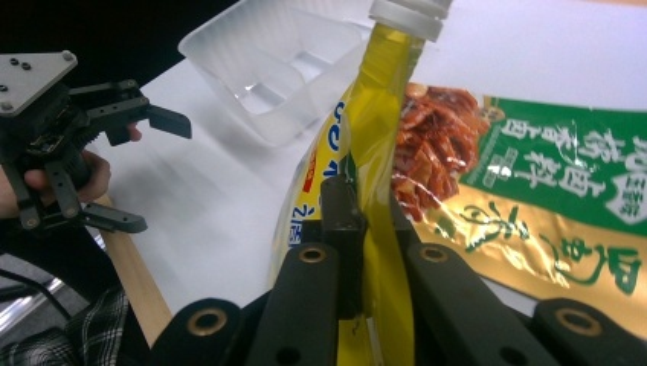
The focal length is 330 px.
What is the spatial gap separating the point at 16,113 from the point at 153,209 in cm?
14.3

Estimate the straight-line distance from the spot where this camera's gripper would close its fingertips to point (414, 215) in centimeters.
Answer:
14.9

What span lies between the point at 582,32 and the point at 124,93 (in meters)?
0.437

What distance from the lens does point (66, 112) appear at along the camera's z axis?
0.261 m

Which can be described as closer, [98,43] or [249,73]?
[249,73]

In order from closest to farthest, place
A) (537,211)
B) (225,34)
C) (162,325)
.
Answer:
(537,211) → (162,325) → (225,34)

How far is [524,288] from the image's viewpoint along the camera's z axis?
202 millimetres

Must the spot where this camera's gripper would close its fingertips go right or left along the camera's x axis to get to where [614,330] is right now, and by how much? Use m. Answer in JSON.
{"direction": "right", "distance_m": 0.036}

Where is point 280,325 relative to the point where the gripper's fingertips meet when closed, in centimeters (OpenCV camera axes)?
(-1.6, 1.6, -6.1)

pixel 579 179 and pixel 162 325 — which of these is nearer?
pixel 579 179

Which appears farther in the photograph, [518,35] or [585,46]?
[518,35]

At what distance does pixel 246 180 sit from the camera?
0.329m

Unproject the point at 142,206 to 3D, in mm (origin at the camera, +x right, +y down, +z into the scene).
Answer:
(-189, 25, 347)

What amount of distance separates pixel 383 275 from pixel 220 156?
320 mm

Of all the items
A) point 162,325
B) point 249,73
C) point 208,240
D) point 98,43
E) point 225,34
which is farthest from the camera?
point 98,43

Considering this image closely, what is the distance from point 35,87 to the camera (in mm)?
223

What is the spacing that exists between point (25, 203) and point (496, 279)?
32.1 cm

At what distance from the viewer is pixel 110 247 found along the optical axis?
32.5 centimetres

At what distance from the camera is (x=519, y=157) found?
0.245 m

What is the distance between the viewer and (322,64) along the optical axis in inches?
16.28

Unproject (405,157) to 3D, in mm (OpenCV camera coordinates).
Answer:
(68, -20, 276)

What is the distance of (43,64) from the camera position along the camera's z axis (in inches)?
8.85

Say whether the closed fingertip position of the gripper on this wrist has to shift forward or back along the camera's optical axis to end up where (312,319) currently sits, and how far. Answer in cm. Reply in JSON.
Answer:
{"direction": "back", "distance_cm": 5.9}

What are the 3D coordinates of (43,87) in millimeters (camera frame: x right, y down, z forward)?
(-190, -65, 224)

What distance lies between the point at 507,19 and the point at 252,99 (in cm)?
30.6

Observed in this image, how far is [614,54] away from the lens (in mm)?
296

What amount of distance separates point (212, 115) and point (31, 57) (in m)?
0.199
